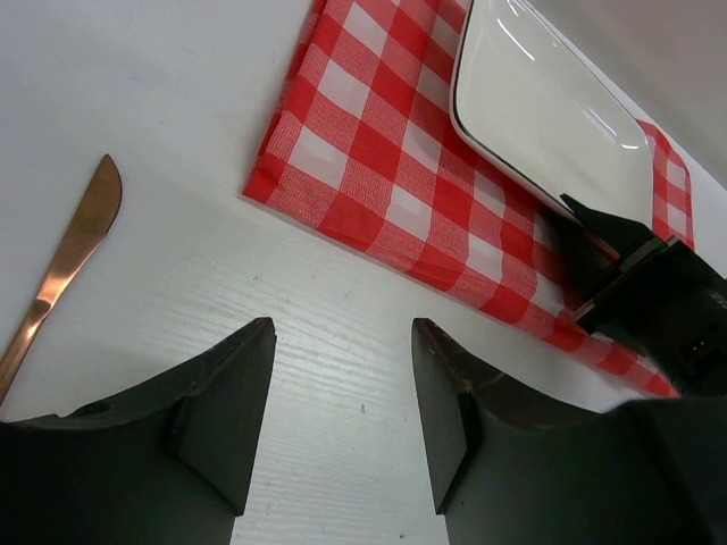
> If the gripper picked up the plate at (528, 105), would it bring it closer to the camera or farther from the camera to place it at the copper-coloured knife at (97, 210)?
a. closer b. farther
a. closer
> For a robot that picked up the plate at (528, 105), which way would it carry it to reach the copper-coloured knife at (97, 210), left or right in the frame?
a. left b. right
a. left
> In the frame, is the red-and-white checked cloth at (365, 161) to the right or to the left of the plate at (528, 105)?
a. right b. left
b. left
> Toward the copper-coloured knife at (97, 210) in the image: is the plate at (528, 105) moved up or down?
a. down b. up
a. down
